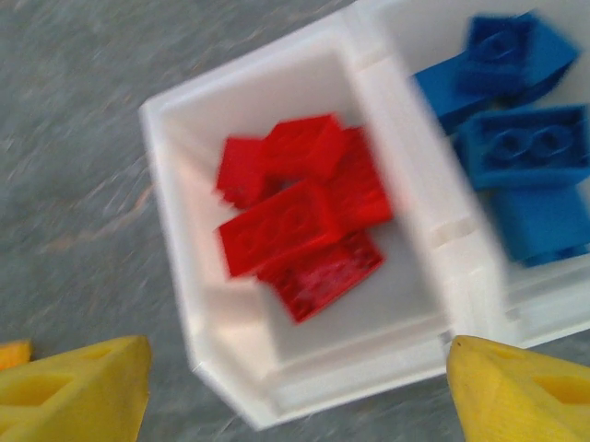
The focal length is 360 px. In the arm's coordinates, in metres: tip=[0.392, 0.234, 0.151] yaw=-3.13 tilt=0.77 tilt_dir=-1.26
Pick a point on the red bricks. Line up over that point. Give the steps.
Red bricks: at (300, 222)
Spot straight below the gripper: (358, 334)
Offset right in the image ~ -0.020 m
Offset up in the image ~ 0.055 m
Image right, in the arm's axes = (cos(yaw), sin(yaw)) = (cos(-3.13), sin(-3.13)) = (-1.000, -0.012)
Image up, in the arm's axes = (-sin(yaw), cos(yaw)) = (0.012, -1.000)
Move = offset right * image right + offset up * image up = -0.020 * (-1.000, -0.012) + 0.055 * (0.012, -1.000) = (0.021, -0.055) m
Goal = tip + move = (0.392, 0.234) + (0.021, -0.055) = (0.413, 0.179) m
Distance to move = sqrt(0.021**2 + (-0.055)**2) = 0.059 m
Lined up already (within 0.02 m)? 0.059 >= 0.02, so no
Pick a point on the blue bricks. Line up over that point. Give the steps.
Blue bricks: at (515, 157)
Spot straight below the gripper: (358, 334)
Offset right in the image ~ 0.082 m
Offset up in the image ~ 0.080 m
Image right, in the arm's axes = (cos(yaw), sin(yaw)) = (cos(-3.13), sin(-3.13)) = (-1.000, -0.012)
Image up, in the arm's axes = (-sin(yaw), cos(yaw)) = (0.012, -1.000)
Move = offset right * image right + offset up * image up = 0.082 * (-1.000, -0.012) + 0.080 * (0.012, -1.000) = (-0.081, -0.081) m
Goal = tip + move = (0.392, 0.234) + (-0.081, -0.081) = (0.311, 0.153) m
Distance to move = sqrt((-0.081)**2 + (-0.081)**2) = 0.115 m
Lined up already (within 0.02 m)? 0.115 >= 0.02, so no
